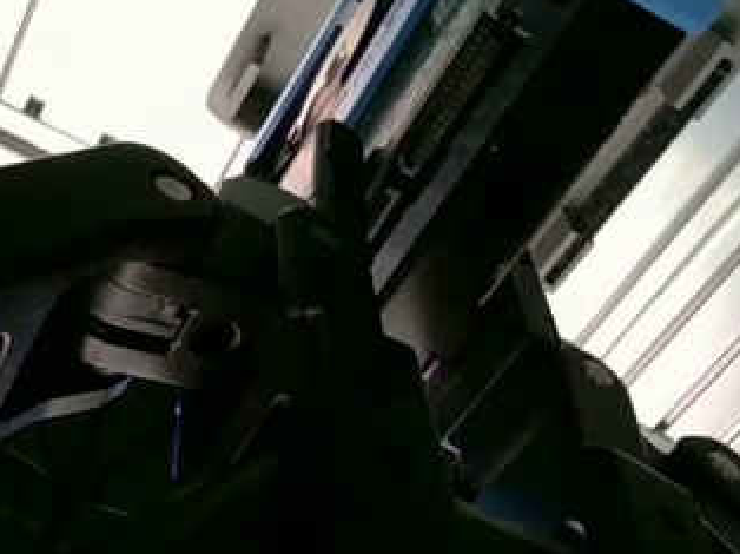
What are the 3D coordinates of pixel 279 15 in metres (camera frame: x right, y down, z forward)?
(-0.043, -0.123, 0.437)

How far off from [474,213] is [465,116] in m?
0.014

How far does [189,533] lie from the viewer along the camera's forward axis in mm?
78

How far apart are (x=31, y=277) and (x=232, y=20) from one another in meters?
0.376

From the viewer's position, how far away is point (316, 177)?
0.136 m

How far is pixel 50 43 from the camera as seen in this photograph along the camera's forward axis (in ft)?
1.472

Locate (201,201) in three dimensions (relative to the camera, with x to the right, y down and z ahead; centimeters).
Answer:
(-2.0, -0.9, 11.2)

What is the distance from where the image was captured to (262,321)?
0.367 ft

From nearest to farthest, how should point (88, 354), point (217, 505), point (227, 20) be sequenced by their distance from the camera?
point (217, 505) → point (88, 354) → point (227, 20)

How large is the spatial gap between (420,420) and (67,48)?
409 millimetres

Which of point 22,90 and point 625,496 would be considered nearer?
point 625,496

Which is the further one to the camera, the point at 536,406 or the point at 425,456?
the point at 536,406

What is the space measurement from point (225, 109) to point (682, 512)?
38.8 centimetres

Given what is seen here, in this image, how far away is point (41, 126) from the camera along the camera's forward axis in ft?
1.534

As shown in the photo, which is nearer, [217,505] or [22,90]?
[217,505]

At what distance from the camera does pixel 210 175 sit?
484 mm

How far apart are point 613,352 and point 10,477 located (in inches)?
55.05

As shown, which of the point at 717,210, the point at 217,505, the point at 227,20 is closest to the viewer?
the point at 217,505

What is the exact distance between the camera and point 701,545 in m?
0.094

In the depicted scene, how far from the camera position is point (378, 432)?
0.088 metres

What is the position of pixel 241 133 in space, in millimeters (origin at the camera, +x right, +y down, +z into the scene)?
(-63, -71, 458)

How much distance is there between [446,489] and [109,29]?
1.338ft

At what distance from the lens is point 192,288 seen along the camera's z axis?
0.354 feet
